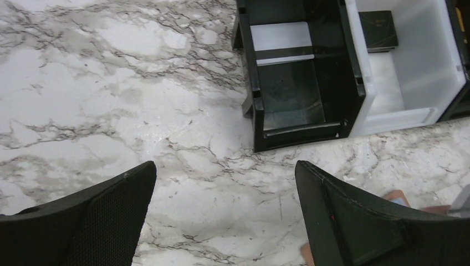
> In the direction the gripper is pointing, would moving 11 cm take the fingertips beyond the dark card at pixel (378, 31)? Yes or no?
No.
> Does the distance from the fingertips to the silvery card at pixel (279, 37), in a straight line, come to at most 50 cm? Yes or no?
Yes.
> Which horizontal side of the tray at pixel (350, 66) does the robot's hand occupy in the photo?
Left.
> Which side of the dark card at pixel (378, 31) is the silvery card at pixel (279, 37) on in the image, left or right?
Left.
